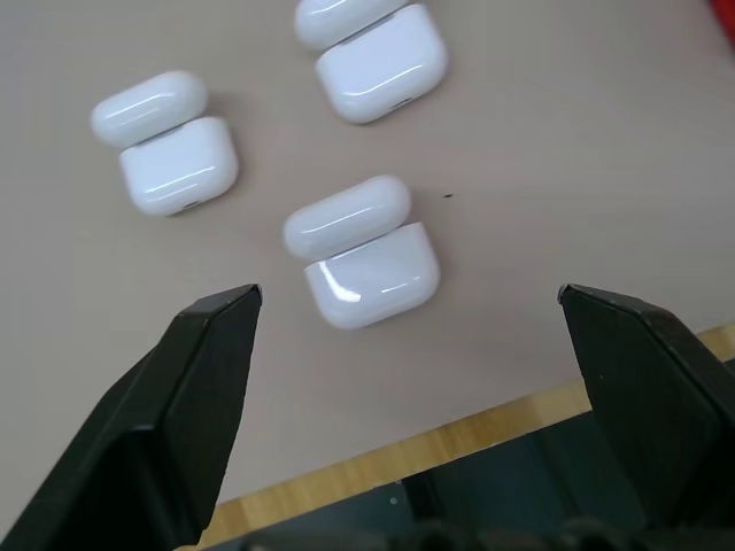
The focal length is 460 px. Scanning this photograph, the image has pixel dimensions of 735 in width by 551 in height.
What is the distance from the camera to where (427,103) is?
187 millimetres

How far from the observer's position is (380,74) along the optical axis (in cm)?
17.3

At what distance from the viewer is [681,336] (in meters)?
0.070

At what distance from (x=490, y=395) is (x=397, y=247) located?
72 mm

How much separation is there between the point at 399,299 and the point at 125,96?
0.138 m

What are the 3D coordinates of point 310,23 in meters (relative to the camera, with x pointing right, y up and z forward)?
(-0.023, 0.101, 0.178)

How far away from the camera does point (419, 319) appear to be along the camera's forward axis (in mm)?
183

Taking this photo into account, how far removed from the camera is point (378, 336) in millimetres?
186

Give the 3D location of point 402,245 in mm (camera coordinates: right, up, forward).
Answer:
(13, 12, 170)

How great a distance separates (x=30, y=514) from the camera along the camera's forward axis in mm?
51

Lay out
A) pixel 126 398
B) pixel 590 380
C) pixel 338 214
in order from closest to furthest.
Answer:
1. pixel 126 398
2. pixel 590 380
3. pixel 338 214

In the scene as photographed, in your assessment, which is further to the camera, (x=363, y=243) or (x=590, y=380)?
(x=363, y=243)

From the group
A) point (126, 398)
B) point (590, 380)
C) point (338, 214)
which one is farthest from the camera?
point (338, 214)

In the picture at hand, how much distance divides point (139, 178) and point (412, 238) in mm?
121

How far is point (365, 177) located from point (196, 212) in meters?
0.077

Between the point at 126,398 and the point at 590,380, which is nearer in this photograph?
the point at 126,398

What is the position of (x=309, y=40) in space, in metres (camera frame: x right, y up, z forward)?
(-0.024, 0.098, 0.185)

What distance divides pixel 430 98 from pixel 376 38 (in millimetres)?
32

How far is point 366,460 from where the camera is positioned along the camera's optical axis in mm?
194

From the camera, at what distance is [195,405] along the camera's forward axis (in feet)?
0.214

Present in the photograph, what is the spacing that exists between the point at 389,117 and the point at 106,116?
0.388ft

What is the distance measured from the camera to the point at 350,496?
0.193 meters
